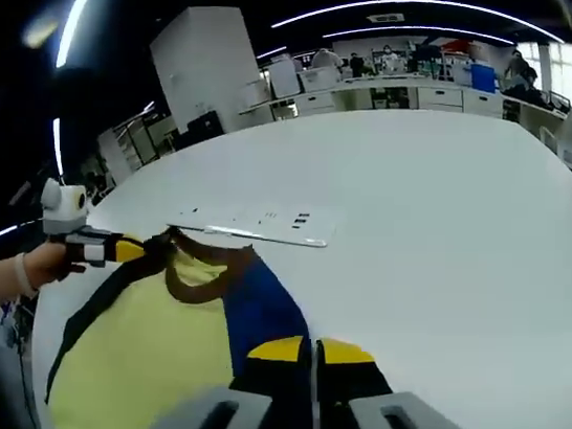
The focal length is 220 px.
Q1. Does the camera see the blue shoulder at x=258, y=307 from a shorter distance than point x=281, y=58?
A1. Yes

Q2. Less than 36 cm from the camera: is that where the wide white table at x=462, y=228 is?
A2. Yes

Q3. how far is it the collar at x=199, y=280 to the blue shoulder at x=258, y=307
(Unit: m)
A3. 0.083 m

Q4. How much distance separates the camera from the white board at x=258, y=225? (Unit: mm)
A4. 251 mm

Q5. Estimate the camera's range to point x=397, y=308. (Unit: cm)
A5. 12.1 cm

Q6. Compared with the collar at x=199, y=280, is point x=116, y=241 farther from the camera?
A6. Yes

